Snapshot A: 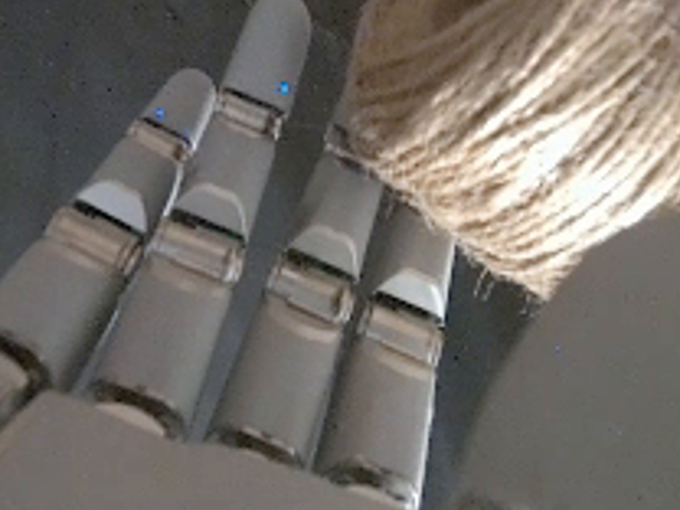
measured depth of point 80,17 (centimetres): 45.1
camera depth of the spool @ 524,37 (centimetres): 10.5
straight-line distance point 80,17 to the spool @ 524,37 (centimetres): 41.0
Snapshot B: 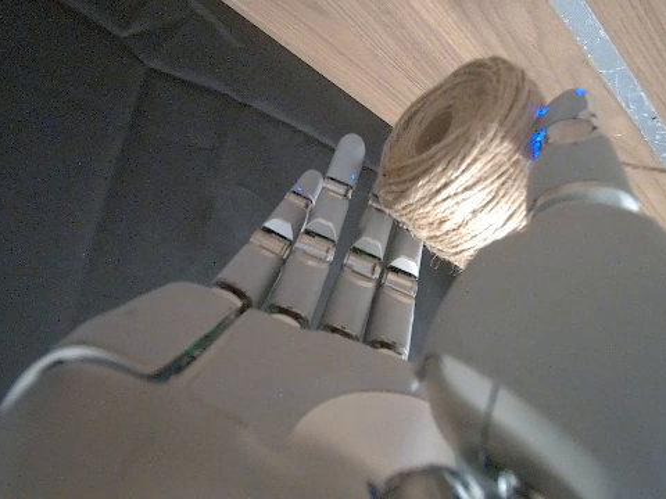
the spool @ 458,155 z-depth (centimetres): 10.0
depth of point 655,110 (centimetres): 29.0
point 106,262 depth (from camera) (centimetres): 34.9
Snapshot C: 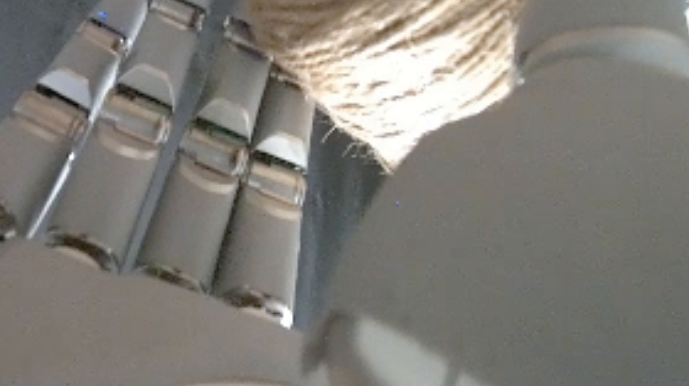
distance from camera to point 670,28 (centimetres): 8.6
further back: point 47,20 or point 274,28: point 47,20
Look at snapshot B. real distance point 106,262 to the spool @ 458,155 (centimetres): 38.0
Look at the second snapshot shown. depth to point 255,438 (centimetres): 5.2
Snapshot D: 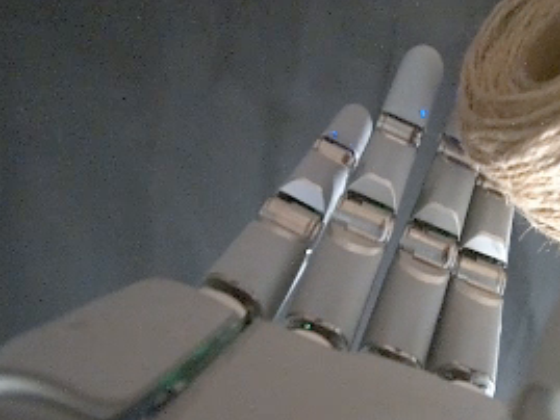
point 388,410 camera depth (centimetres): 6.3
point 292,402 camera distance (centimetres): 6.5
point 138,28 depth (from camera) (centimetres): 41.5
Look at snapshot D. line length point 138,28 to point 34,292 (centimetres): 21.6
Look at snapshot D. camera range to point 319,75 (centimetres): 44.0
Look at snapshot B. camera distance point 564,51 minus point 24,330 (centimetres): -5.3
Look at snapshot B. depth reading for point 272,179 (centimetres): 41.0
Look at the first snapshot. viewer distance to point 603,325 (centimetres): 6.3
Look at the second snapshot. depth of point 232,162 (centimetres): 39.3
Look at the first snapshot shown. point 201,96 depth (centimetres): 13.9
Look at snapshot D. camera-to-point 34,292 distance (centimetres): 45.2
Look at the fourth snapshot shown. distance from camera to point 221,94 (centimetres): 43.4
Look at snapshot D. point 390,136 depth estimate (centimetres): 13.1
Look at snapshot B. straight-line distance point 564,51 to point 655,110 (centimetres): 11.8
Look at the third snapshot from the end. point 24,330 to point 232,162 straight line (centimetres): 26.0
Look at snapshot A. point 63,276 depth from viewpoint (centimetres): 10.2
